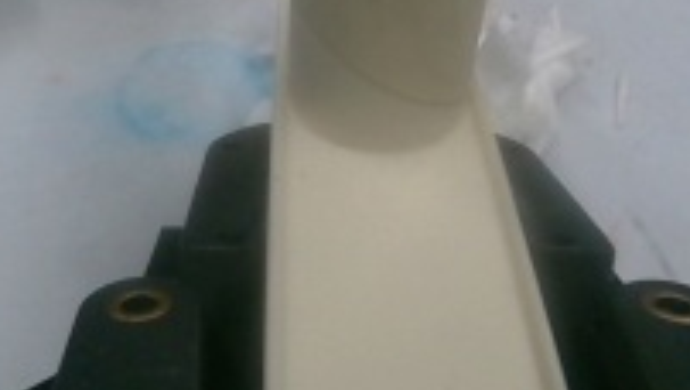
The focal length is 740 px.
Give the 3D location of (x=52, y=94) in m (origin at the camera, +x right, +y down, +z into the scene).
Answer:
(-0.083, -0.029, 0.204)

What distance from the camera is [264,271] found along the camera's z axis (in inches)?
3.19

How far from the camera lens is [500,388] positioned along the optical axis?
7.3 centimetres

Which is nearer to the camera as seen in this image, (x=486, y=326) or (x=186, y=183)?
(x=486, y=326)

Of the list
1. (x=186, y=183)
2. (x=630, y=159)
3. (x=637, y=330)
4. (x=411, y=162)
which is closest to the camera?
(x=637, y=330)

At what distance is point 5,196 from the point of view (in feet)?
0.591

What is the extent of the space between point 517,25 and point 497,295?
0.196 metres

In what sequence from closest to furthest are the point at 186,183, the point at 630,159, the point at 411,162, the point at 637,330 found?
1. the point at 637,330
2. the point at 411,162
3. the point at 186,183
4. the point at 630,159

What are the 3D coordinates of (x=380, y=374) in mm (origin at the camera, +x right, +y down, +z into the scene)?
(3, 18, 74)

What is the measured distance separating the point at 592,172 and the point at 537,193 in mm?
134

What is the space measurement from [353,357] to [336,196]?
0.068 feet

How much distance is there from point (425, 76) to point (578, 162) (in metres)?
0.141

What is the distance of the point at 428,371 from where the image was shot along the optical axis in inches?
2.91

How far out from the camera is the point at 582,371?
3.13 inches

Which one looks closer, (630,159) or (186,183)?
(186,183)

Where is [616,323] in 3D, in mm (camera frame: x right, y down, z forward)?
(26, 12, 73)

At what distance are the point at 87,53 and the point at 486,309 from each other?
0.173 m

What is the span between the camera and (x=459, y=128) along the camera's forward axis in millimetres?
97

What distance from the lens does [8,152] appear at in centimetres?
18.9

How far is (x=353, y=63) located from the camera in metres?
0.092

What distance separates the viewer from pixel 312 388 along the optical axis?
0.072 metres

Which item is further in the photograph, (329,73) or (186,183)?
(186,183)
